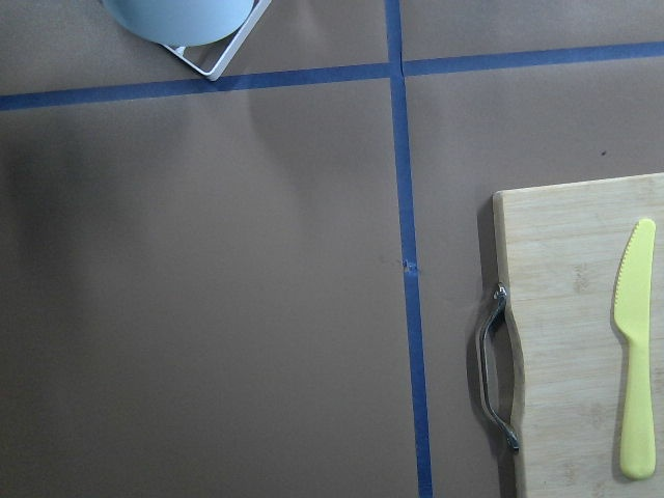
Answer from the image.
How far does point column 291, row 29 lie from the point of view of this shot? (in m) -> 0.319 m
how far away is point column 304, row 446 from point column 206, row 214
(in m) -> 0.173 m
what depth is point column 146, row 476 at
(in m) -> 0.332 m
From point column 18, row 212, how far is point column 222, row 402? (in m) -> 0.187 m
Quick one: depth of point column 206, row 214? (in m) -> 0.324 m
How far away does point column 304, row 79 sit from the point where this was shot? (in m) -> 0.321 m
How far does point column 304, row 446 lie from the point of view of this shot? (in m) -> 0.333 m
